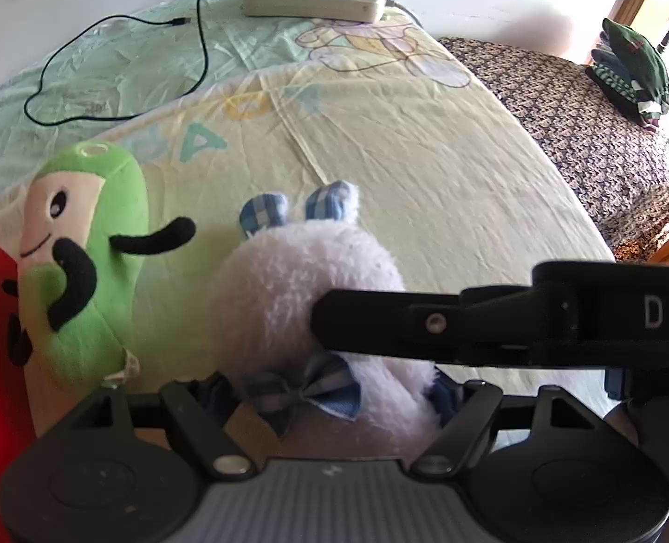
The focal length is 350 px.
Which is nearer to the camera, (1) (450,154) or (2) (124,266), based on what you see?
(2) (124,266)

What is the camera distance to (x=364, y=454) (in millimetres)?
91

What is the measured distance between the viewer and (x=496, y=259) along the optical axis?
19.5 cm

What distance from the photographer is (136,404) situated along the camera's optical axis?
83 mm

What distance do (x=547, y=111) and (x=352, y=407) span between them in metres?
0.632

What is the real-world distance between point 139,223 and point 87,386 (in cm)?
7.9

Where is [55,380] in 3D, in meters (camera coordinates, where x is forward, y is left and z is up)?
(0.105, 0.118, -0.045)

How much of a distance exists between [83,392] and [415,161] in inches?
9.20

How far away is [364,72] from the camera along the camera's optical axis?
0.267 m

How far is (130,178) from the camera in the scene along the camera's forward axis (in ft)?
0.464

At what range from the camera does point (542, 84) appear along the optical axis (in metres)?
0.530

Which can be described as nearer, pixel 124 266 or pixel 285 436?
pixel 285 436

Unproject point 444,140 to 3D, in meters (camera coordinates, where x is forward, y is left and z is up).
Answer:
(0.237, -0.082, 0.099)

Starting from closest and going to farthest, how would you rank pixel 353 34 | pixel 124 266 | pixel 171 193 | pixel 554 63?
pixel 124 266
pixel 171 193
pixel 353 34
pixel 554 63

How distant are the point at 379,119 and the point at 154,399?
9.11 inches

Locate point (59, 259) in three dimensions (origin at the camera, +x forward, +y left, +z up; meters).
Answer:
(0.098, 0.101, 0.005)

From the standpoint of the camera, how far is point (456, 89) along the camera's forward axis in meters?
0.269

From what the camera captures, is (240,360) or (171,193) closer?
(240,360)

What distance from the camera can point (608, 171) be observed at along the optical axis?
442 millimetres

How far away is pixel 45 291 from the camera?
103 mm

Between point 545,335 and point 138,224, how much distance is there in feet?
0.534

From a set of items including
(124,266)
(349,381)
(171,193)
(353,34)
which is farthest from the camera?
(353,34)

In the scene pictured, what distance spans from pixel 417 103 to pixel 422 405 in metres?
0.239
